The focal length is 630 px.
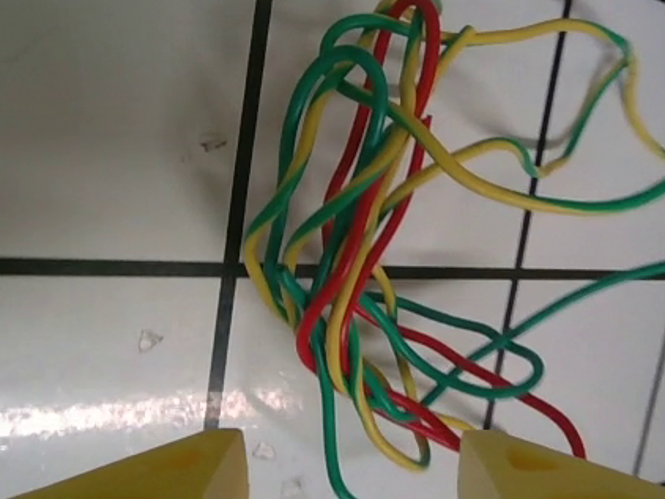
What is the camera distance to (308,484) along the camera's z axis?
0.586 feet

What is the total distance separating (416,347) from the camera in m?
0.188

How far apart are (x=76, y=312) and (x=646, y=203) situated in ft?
0.638

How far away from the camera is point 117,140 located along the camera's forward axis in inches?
5.16

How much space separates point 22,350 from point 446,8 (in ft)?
0.437

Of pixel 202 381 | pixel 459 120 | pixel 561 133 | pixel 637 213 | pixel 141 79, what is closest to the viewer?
pixel 141 79

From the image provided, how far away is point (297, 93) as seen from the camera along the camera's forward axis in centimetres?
13.9

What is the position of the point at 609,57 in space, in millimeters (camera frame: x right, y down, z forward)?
(92, -64, 203)

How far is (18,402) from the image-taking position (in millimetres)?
133

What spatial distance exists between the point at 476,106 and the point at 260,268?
0.080m

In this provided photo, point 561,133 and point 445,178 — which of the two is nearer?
point 445,178

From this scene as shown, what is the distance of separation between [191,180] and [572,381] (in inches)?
6.52

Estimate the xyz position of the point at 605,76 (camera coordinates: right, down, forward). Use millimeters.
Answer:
(91, -58, 204)

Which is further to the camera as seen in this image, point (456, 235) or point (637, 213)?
point (637, 213)

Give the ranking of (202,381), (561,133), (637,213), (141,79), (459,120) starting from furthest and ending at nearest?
(637,213) → (561,133) → (459,120) → (202,381) → (141,79)

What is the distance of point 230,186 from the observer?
0.481 ft

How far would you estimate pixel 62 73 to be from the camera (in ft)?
0.404

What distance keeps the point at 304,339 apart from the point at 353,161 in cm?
4.7

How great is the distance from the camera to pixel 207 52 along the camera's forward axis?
0.447 feet

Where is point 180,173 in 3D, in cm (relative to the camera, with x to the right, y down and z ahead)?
(-3.4, -1.7, 14.0)

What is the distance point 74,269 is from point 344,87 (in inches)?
2.77

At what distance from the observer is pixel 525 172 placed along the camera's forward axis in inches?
7.67
